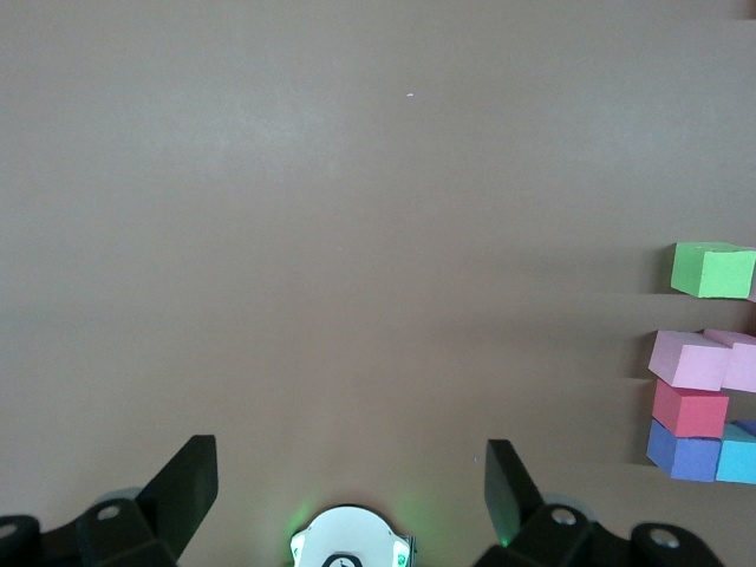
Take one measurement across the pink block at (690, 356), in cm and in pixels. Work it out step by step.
Physical size ≈ 7.8 cm
Opposite edges: (681, 387), (697, 333)
Apparent size = √((697 − 681)² + (387 − 333)²) = 56 px
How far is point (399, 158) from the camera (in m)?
0.595
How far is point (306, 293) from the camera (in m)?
0.642
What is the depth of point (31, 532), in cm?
9.7
